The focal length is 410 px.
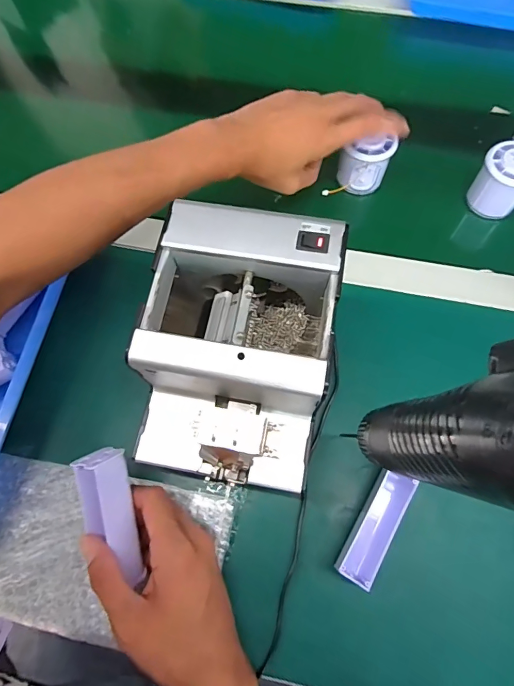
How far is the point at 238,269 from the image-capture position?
28.6 centimetres

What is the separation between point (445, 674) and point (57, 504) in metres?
0.346

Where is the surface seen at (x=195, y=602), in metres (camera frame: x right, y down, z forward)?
(-0.042, 0.175, 0.277)

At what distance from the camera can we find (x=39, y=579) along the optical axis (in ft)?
1.114

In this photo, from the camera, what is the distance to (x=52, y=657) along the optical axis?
1.576ft

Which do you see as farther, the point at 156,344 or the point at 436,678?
the point at 436,678

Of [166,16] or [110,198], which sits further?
[166,16]

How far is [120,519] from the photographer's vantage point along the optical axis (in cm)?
29.9

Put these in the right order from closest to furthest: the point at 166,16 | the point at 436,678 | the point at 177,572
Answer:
the point at 177,572
the point at 436,678
the point at 166,16

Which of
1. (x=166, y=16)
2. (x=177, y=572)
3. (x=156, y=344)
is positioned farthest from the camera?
(x=166, y=16)

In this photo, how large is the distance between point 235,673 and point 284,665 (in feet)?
0.189

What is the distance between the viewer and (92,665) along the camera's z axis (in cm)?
48.0

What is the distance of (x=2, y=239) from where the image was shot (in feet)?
0.921

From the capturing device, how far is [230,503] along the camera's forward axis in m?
0.355

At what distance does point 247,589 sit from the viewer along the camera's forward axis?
1.090 feet

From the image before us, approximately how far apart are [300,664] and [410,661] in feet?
0.295

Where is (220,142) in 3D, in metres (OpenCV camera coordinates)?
(-0.032, -0.175, 0.356)

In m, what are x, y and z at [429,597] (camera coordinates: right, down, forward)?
(0.146, 0.215, 0.346)

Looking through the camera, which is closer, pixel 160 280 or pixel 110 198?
pixel 160 280

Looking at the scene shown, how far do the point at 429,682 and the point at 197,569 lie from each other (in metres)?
0.212

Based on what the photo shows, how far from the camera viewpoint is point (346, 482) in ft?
1.178

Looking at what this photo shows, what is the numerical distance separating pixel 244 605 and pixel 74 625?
0.136m

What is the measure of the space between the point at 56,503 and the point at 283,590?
0.206m
